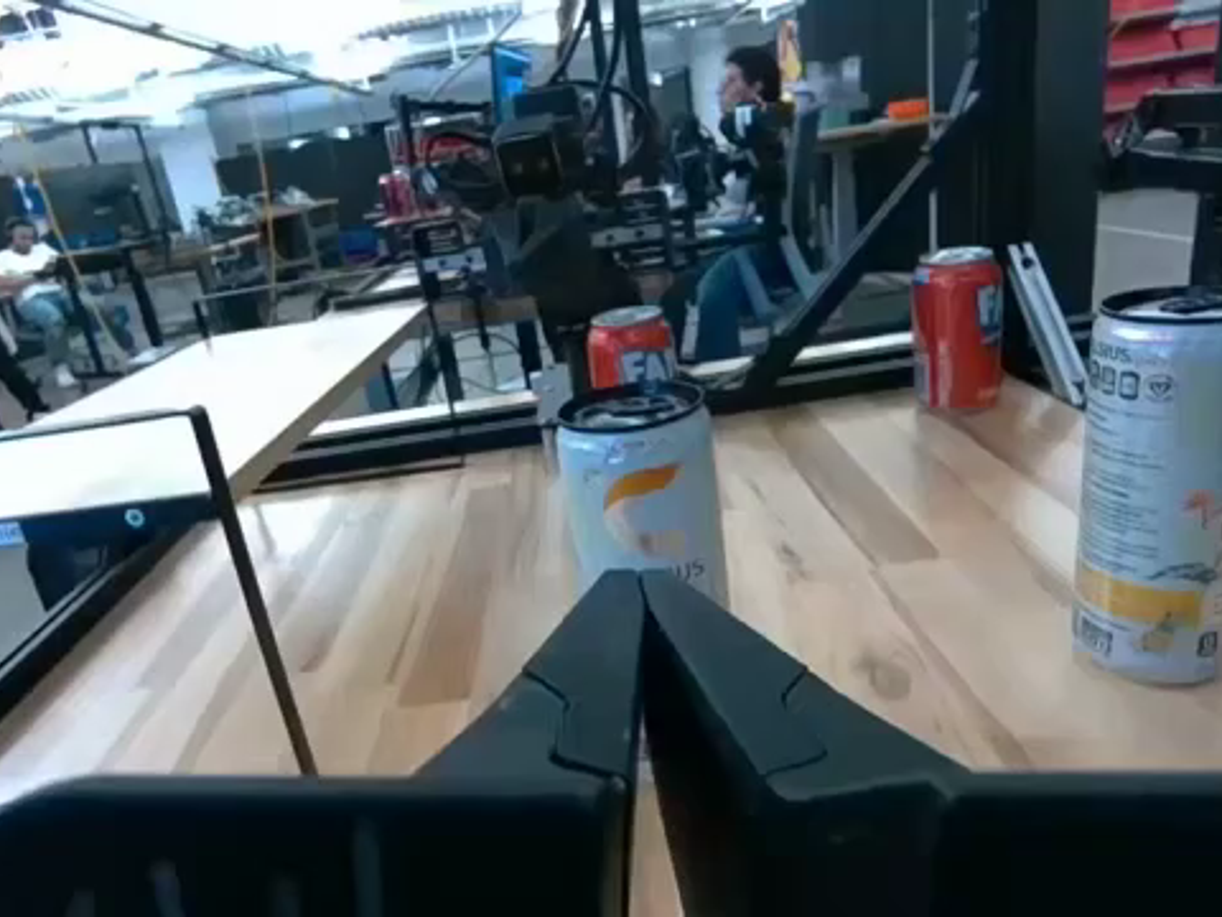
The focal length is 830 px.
### Once the photo is flipped left to right, which side of the frame holds the red can located at (955,278), left or right?
left

### A person stands in front of the camera, facing it. Which of their hands, left or right, is nearer to the red can located at (955,278)?
left

### To bring the camera into contact with one of the silver canned beverage located at (1187,340) or the red can located at (955,278), which needs more travel?
the red can

